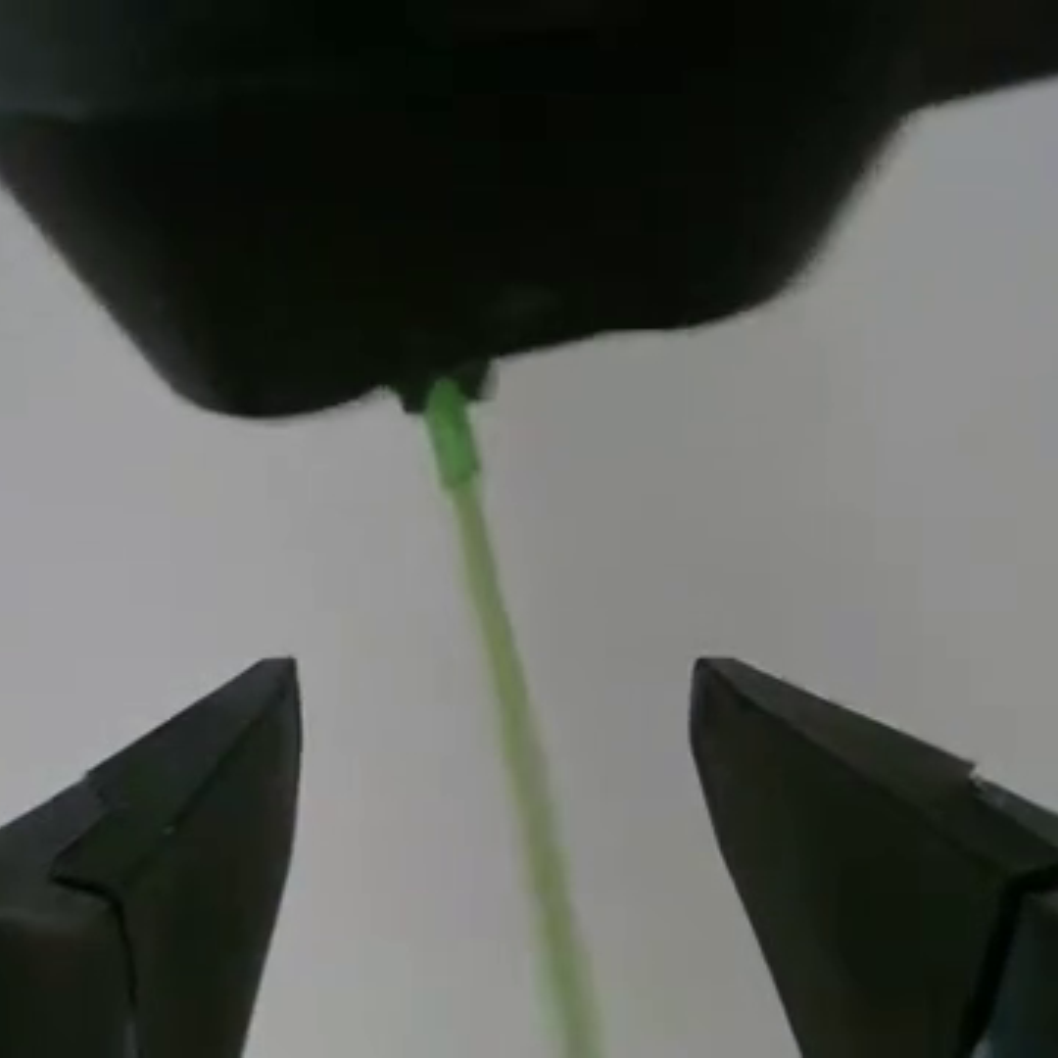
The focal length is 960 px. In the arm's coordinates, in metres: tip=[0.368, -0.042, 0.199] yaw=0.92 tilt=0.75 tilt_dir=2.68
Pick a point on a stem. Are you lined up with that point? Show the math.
Stem: at (515, 771)
Where the gripper would land if lowered vertically: (561, 839)
Offset right in the picture ≈ -0.014 m
Offset up in the picture ≈ 0.021 m
Picture right, in the arm's axes = (cos(yaw), sin(yaw)) = (cos(0.92), sin(0.92)) = (0.606, 0.796)
Picture up, in the arm's axes = (-sin(yaw), cos(yaw)) = (-0.796, 0.606)
Move = offset right × picture right + offset up × picture up = -0.014 × (0.606, 0.796) + 0.021 × (-0.796, 0.606) = (-0.025, 0.002) m
New position = tip + move = (0.368, -0.042) + (-0.025, 0.002) = (0.343, -0.040) m
Distance to move = √((-0.025)² + 0.002²) = 0.025 m
Lined up (within 0.02 m)? 0.025 ≥ 0.02, so no
